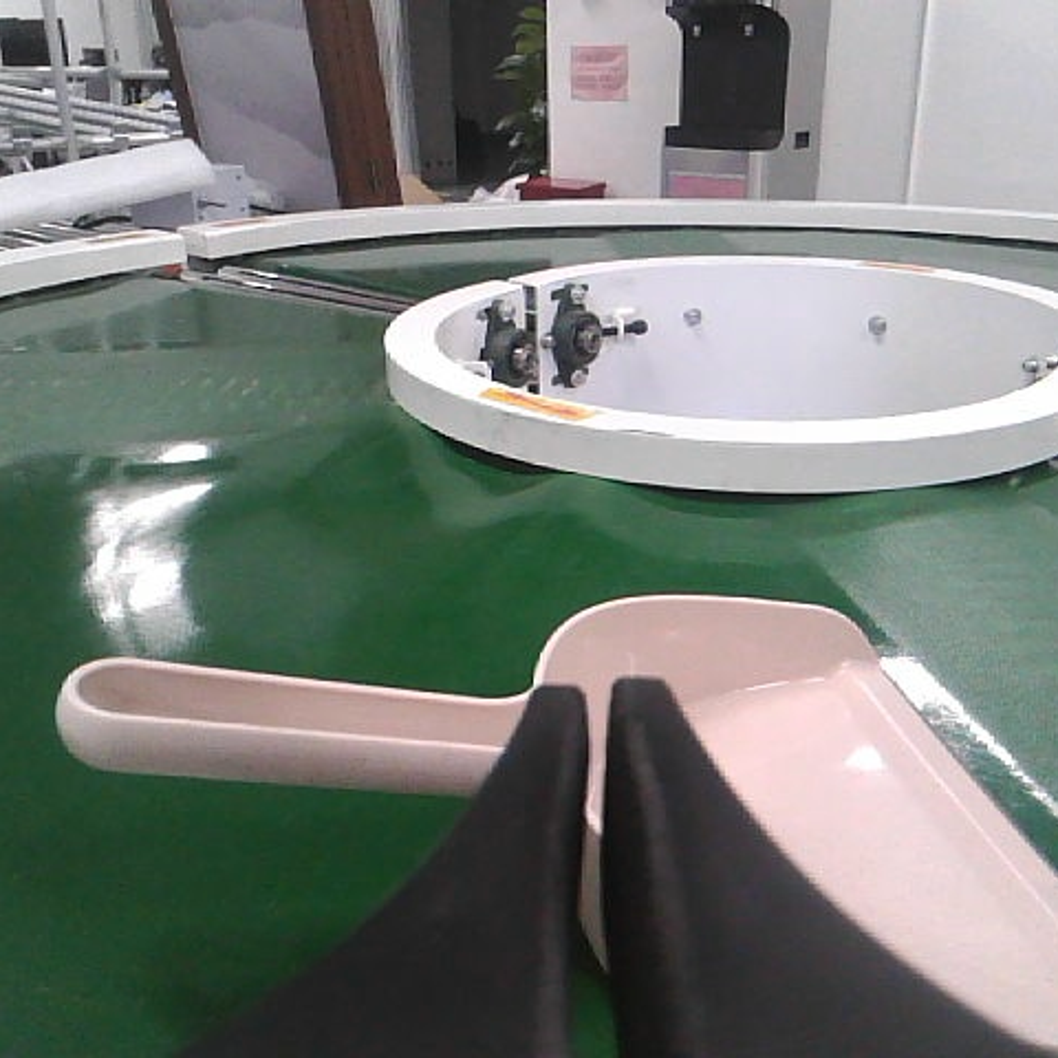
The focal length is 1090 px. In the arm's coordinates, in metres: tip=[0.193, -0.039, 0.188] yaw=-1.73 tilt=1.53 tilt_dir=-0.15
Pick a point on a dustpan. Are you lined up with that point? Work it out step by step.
Dustpan: pixel (807, 750)
Where the gripper would land, going straight down: below the picture
Gap right in the picture ~ 0.072 m
Gap up in the picture ~ 0.227 m
Picture right, in the arm's axes = (cos(yaw), sin(yaw)) = (cos(-1.73), sin(-1.73)) = (-0.159, -0.987)
Picture up, in the arm's axes = (-sin(yaw), cos(yaw)) = (0.987, -0.159)
Move = gap right * picture right + gap up * picture up = 0.072 * (-0.159, -0.987) + 0.227 * (0.987, -0.159) = (0.213, -0.107) m
New position = tip + move = (0.193, -0.039) + (0.213, -0.107) = (0.406, -0.146) m
Length of the move = sqrt(0.213**2 + (-0.107)**2) = 0.238 m
Lined up (within 0.02 m)? 0.238 >= 0.02, so no
